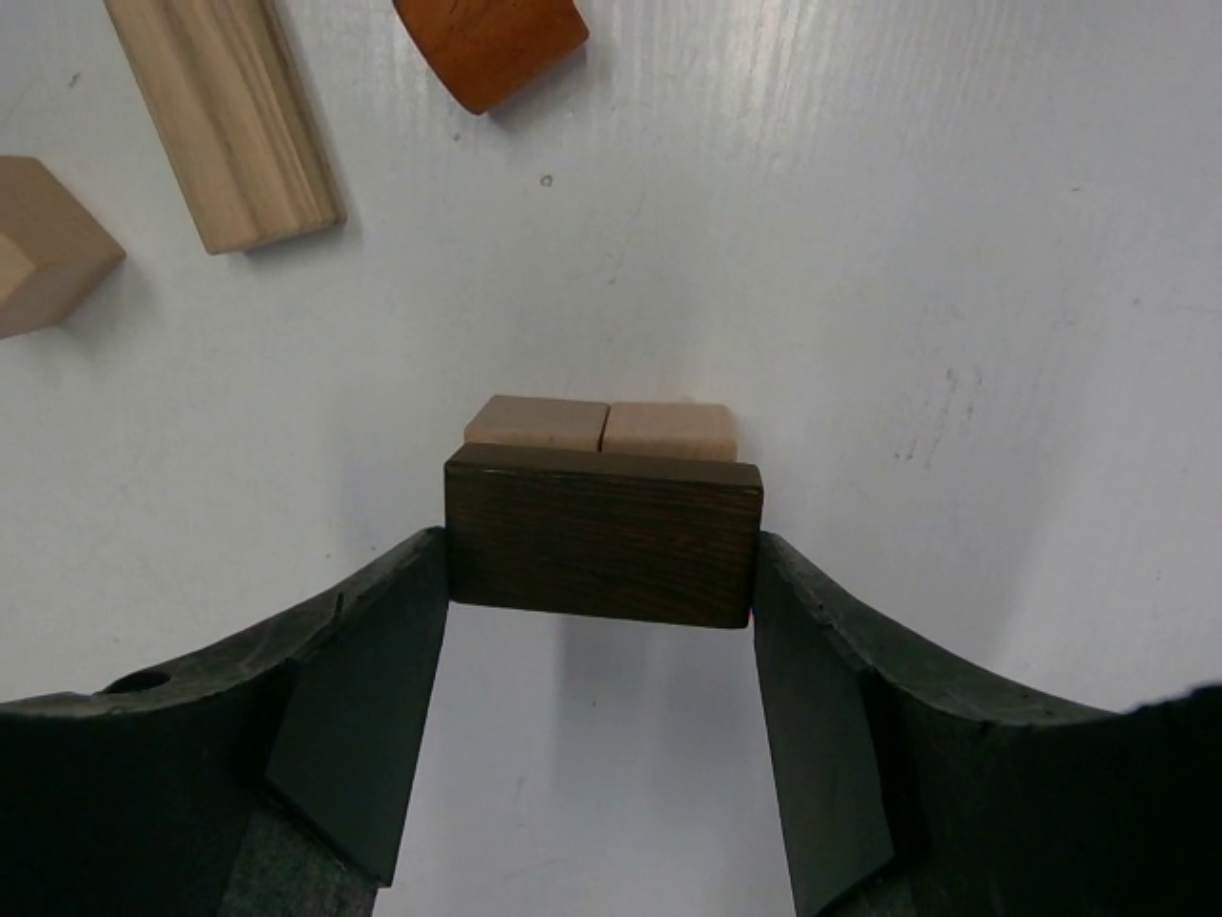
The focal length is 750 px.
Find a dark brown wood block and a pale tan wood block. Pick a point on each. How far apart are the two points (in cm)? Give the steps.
Dark brown wood block: at (554, 530), depth ≈ 14.1 cm
Pale tan wood block: at (210, 62), depth ≈ 15.8 cm
Difference in the image plane ≈ 12.3 cm
Depth difference = 15.8 - 14.1 = 1.7 cm
Straight-line distance = sqrt(difference in the image plane^2 + depth difference^2) = sqrt(12.3^2 + 1.7^2) = 12.4 cm
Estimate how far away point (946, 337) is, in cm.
18.4
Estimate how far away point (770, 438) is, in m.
0.195
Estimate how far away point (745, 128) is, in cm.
17.0
